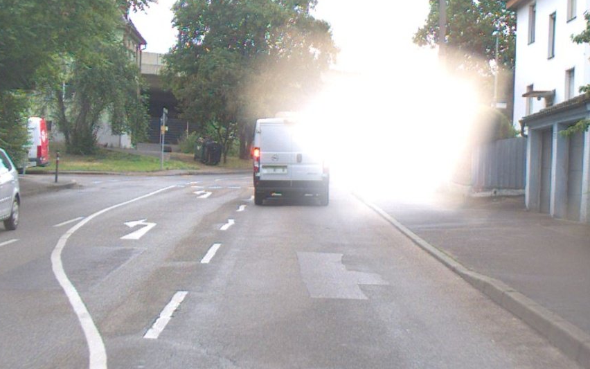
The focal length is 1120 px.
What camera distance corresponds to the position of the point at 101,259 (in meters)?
14.8

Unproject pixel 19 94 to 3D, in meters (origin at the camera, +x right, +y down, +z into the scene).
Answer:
(-8.43, -2.64, 34.24)

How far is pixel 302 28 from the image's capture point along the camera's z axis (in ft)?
247

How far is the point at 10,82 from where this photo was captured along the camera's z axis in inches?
1343

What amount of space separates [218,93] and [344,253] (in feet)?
178

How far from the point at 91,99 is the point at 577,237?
45.8 m

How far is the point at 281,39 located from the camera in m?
73.7

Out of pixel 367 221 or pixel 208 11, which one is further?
pixel 208 11

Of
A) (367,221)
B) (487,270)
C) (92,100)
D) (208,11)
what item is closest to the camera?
(487,270)

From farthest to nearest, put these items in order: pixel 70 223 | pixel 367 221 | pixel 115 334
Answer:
pixel 367 221
pixel 70 223
pixel 115 334

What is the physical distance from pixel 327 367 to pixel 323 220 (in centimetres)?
1581

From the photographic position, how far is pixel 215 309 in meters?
10.7

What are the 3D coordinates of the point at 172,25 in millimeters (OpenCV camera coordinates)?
(-8305, -10312, 75587)

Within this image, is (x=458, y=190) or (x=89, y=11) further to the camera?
(x=458, y=190)

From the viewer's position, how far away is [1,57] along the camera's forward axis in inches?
1243

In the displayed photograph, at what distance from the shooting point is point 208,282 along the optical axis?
12.8 meters

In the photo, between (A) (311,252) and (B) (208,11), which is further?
(B) (208,11)

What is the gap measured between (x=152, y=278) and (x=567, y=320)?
5.46m

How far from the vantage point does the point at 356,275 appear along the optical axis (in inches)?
543

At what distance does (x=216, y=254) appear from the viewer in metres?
15.9

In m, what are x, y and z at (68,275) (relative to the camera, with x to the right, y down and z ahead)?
(-2.69, 1.02, 13.32)

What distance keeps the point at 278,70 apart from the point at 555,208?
5342 centimetres

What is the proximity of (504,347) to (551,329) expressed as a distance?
0.80 meters
